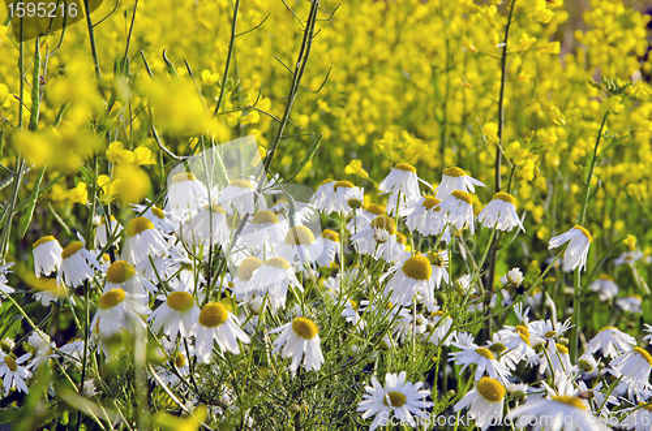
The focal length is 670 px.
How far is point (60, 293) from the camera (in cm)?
35.9
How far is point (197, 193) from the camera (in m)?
0.378
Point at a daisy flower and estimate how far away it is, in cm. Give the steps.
Location: (480, 361)
Opposite edges: (453, 344), (507, 375)
Size in the image = √((507 − 453)² + (375 − 344)²) = 62 px
Real size ≈ 3.5 cm
Distance = focal length × real size / size in the image = 670 × 3.5 / 62 = 37.8 cm
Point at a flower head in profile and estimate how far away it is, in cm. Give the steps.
Location: (300, 344)
Opposite edges: (286, 323), (318, 369)
Size in the image = √((318 − 286)² + (369 − 323)²) = 56 px
Real size ≈ 2.7 cm
Distance = focal length × real size / size in the image = 670 × 2.7 / 56 = 32.3 cm
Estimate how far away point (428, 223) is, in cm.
41.4
